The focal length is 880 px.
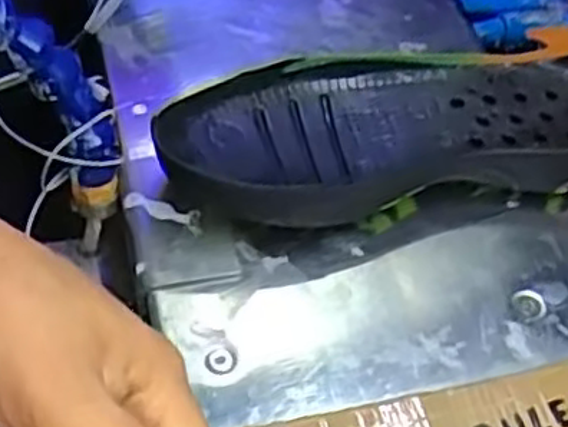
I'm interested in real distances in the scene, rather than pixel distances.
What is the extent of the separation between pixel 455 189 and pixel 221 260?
0.140 meters

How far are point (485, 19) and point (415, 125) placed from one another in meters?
0.198

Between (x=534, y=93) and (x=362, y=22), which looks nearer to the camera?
(x=534, y=93)

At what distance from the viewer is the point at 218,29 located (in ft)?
1.861

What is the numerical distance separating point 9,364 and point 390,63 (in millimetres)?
348

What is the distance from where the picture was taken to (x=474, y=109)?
1.632ft

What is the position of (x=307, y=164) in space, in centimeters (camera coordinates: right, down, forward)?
(1.2, -2.6, 46.4)

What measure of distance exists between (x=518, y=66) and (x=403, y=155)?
102mm

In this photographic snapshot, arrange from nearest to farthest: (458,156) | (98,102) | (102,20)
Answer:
(98,102)
(458,156)
(102,20)

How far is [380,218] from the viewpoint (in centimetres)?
47.1

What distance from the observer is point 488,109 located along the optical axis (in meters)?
0.497

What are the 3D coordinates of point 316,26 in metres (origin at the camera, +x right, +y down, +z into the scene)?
(0.021, -0.120, 0.569)

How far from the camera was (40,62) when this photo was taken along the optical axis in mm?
389

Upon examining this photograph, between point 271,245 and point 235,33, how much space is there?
18.0 cm

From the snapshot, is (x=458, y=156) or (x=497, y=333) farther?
(x=458, y=156)

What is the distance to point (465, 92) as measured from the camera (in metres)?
0.505

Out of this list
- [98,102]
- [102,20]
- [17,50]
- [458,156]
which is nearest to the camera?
[17,50]

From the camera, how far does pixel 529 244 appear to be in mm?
466

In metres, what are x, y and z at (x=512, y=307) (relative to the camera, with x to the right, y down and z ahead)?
(0.113, 0.047, 0.437)

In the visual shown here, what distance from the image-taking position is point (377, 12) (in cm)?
58.8

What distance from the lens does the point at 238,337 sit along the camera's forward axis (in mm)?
412

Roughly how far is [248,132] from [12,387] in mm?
276

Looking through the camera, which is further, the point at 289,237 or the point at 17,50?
the point at 289,237
